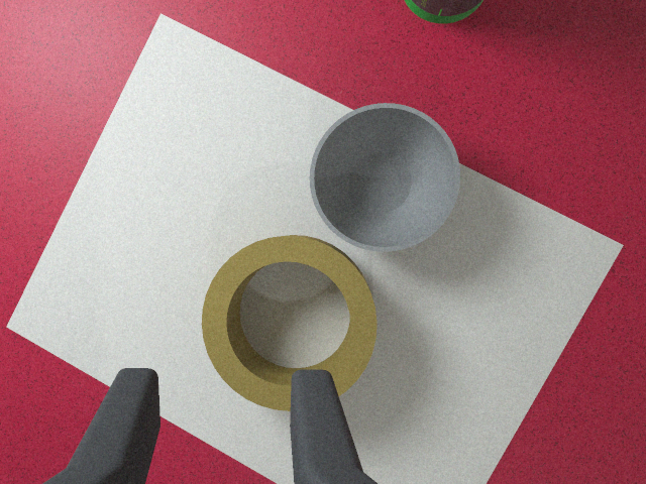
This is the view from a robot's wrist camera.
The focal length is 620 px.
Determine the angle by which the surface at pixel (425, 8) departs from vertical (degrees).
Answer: 0 deg
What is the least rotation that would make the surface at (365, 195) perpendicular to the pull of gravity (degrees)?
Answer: 0 deg
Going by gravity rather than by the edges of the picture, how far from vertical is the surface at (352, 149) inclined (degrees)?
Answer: 41 deg
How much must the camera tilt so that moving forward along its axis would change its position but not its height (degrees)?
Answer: 87 deg
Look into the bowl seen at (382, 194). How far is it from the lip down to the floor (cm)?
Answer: 4 cm
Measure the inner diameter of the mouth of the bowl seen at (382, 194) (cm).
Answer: 8 cm
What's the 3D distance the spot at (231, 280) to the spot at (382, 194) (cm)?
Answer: 12 cm
